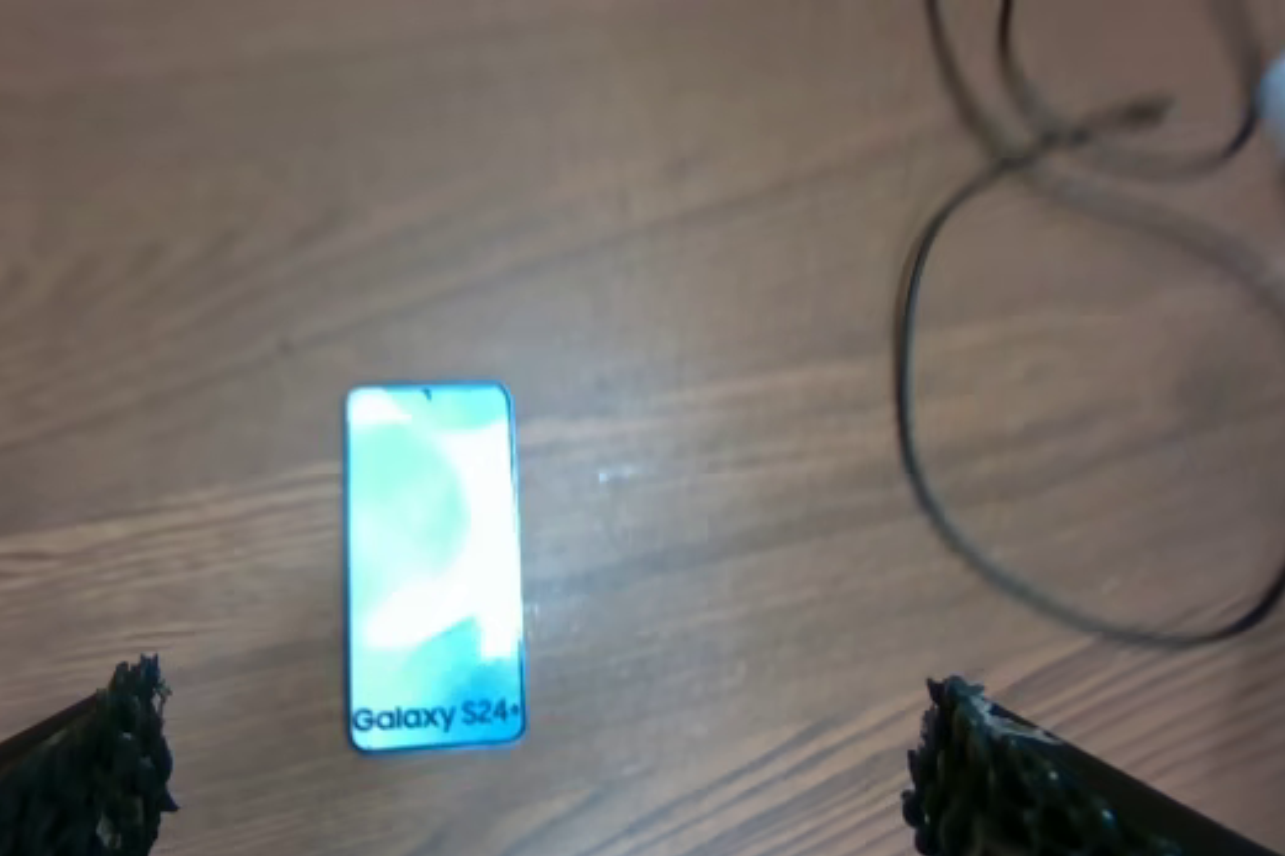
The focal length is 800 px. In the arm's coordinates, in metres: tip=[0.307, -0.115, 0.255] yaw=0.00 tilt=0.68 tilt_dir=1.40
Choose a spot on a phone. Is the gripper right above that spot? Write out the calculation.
Phone: at (437, 669)
Going straight down, the gripper lands at: (464, 650)
Offset right in the image ≈ -0.011 m
Offset up in the image ≈ -0.008 m
Image right, in the arm's axes = (cos(yaw), sin(yaw)) = (cos(0.00), sin(0.00)) = (1.000, 0.000)
Image up, in the arm's axes = (-sin(yaw), cos(yaw)) = (0.000, 1.000)
Move = offset right × image right + offset up × image up = -0.011 × (1.000, 0.000) + (-0.008) × (0.000, 1.000) = (-0.011, -0.008) m
New position = tip + move = (0.307, -0.115) + (-0.011, -0.008) = (0.296, -0.123) m
Distance to move = √((-0.011)² + (-0.008)²) = 0.014 m
Lined up (within 0.02 m)? 0.014 < 0.02, so yes
